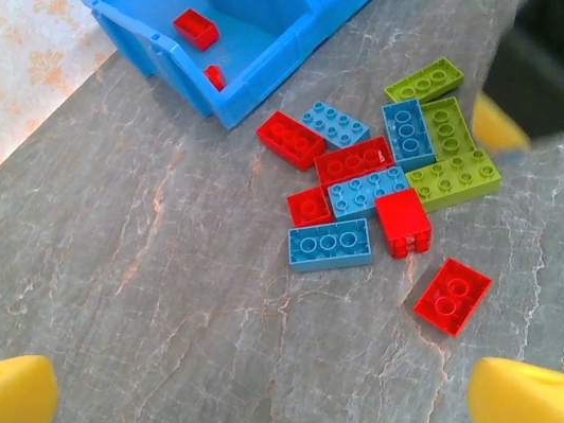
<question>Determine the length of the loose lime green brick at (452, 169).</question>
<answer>5.9 cm</answer>
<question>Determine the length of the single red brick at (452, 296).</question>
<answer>4.8 cm</answer>
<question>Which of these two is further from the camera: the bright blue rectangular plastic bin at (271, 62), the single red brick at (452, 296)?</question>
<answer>The bright blue rectangular plastic bin</answer>
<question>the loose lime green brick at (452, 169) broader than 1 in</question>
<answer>Yep</answer>
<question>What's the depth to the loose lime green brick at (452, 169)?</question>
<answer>33.1 cm</answer>
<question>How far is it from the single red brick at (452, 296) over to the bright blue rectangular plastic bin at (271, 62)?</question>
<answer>27.5 cm</answer>
